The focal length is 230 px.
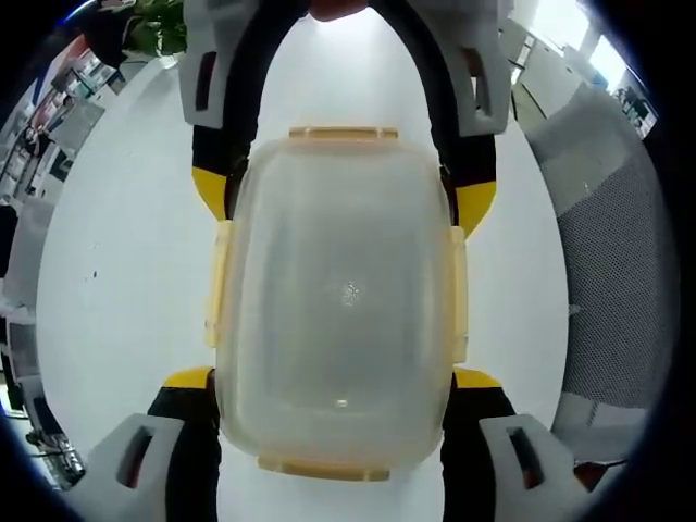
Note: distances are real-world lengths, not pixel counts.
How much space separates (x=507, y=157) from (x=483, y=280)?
0.16 meters

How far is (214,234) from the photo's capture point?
7.28 inches

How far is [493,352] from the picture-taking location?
0.483 feet

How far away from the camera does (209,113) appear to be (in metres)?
0.07

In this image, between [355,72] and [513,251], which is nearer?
[513,251]

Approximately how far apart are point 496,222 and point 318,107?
223 mm

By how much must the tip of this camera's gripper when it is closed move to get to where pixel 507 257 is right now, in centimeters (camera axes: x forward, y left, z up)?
(4.1, -15.0, 5.7)

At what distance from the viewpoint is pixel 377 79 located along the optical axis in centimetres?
22.8

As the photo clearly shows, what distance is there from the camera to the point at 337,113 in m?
0.21

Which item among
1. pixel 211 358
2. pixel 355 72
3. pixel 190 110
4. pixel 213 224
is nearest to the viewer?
pixel 190 110

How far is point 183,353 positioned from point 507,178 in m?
0.36

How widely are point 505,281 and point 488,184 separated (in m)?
0.12

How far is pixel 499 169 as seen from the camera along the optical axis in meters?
0.19

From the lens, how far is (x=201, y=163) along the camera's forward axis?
0.288ft

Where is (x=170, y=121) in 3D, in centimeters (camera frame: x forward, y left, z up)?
(24.6, 28.5, 23.8)

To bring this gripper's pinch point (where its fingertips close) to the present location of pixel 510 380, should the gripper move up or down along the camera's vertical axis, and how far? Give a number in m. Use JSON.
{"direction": "down", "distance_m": 0.050}

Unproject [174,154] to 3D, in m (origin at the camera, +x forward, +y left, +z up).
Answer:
(0.219, 0.220, 0.144)

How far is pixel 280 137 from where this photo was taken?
20.7 cm

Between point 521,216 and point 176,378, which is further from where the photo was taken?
point 521,216

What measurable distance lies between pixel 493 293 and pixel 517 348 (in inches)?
2.26

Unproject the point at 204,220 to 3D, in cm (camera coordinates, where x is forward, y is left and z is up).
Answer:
(18.9, 13.0, 4.2)

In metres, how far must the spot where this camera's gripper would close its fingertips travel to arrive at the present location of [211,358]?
0.12

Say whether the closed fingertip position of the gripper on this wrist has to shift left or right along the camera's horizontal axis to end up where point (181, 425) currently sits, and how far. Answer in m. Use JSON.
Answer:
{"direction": "left", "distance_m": 0.048}

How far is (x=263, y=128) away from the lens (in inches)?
8.38

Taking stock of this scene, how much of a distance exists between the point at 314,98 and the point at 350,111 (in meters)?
0.05

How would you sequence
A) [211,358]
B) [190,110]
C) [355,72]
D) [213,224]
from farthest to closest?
[355,72] > [213,224] > [211,358] > [190,110]
